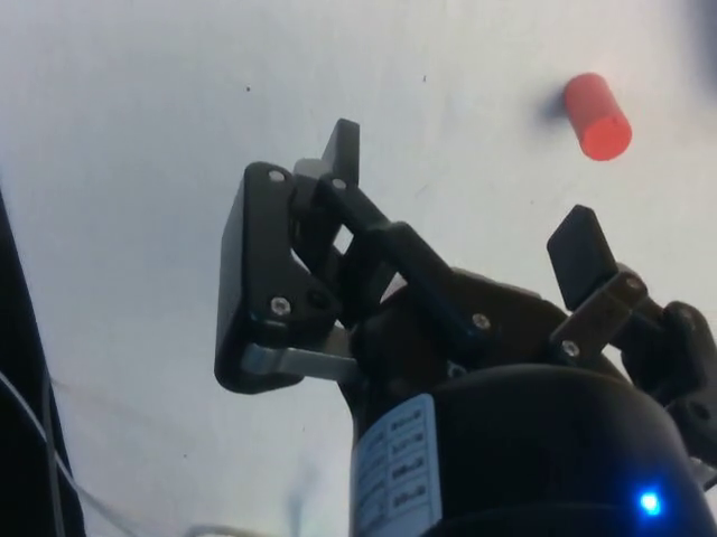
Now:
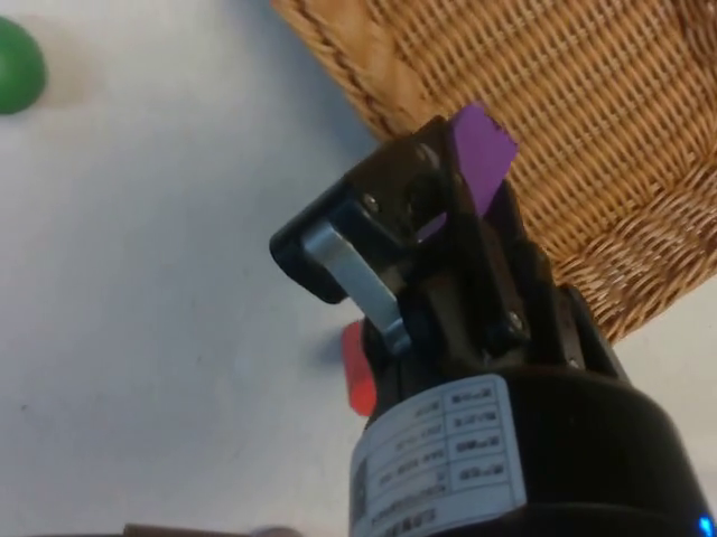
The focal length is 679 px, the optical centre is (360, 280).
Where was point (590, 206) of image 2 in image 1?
out of view
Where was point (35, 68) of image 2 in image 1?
out of view
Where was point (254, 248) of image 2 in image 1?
out of view
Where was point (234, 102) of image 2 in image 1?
out of view
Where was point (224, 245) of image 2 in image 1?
out of view
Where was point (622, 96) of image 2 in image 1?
out of view
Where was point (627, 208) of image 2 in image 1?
out of view
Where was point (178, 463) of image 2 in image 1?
[367, 185]
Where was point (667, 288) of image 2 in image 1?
out of view
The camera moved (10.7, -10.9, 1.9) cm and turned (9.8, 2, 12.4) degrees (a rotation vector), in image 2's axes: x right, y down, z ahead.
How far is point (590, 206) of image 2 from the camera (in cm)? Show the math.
In image 1: out of view, so can't triangulate
Depth by eye ≈ 39.6 cm
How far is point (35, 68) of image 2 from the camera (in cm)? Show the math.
In image 1: out of view, so can't triangulate
Depth by eye ≈ 31.2 cm
